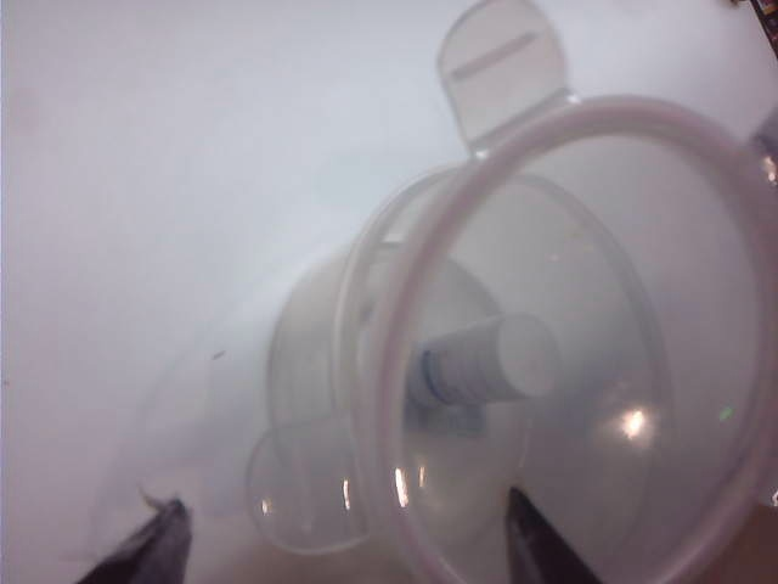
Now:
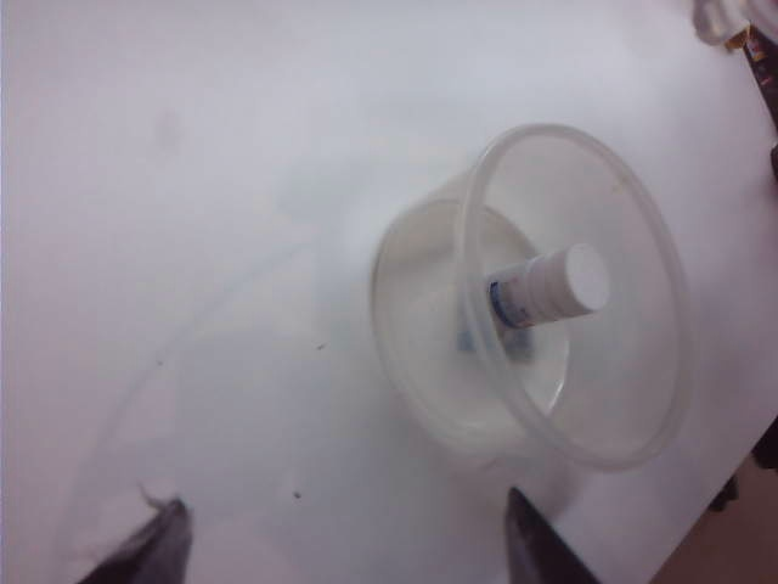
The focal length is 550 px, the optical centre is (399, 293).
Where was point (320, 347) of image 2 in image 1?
[219, 355]
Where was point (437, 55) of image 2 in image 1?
[374, 18]
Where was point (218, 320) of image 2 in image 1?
[83, 329]
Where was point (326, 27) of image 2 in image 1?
out of view
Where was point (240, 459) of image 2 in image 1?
[110, 490]
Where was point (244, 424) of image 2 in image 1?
[117, 448]
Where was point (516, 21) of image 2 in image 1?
out of view
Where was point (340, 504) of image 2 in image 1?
[243, 535]
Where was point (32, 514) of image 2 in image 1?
out of view
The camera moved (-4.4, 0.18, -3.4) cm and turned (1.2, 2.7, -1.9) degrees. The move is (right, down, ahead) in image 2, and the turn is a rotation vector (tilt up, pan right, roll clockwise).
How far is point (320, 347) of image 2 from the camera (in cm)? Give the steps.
In image 1: (219, 355)
Lens distortion: small
With the camera's turn undone = (219, 355) rotated by (-1.2, -2.7, 1.9) degrees = (187, 361)
Disparity in x = 187 − 320 = -133 px
Pixels from centre = 187 − 399 = -212 px
Depth = (focal length × move right − pixels from centre × move ahead) ÷ disparity = (550 × (-4.4) − (-212) × (-3.4)) ÷ (-133) = (-2420 − 720.8) ÷ (-133) = -3140.8 ÷ (-133) = 23.6 cm
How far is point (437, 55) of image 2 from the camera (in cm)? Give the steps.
In image 1: (374, 18)
Lens distortion: small
With the camera's turn undone = (374, 18) rotated by (-1.2, -2.7, 1.9) degrees = (357, 30)
Disparity in x = 357 − 437 = -80 px
Pixels from centre = 357 − 399 = -42 px
Depth = (focal length × move right − pixels from centre × move ahead) ÷ disparity = (550 × (-4.4) − (-42) × (-3.4)) ÷ (-80) = (-2420 − 142.8) ÷ (-80) = -2562.8 ÷ (-80) = 32.0 cm
